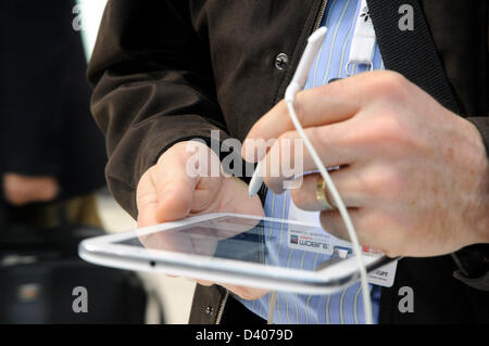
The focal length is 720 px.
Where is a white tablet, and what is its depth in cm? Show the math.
Pixel: (236, 254)
Opposite edges: (82, 243), (388, 263)
Size in pixels = √((388 − 82)² + (263 − 243)²) = 307 px
Real size ≈ 17.6 cm
Depth = focal length × real size / size in pixels = 720 × 17.6 / 307 = 41.3 cm
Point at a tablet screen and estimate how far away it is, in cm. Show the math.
Pixel: (251, 242)
Opposite edges: (118, 242), (377, 255)
Size in pixels = √((377 − 118)² + (255 − 242)²) = 259 px
Real size ≈ 16.2 cm
Depth = focal length × real size / size in pixels = 720 × 16.2 / 259 = 45.0 cm
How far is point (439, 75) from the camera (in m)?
0.486
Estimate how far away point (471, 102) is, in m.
0.487
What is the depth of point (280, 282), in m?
0.365
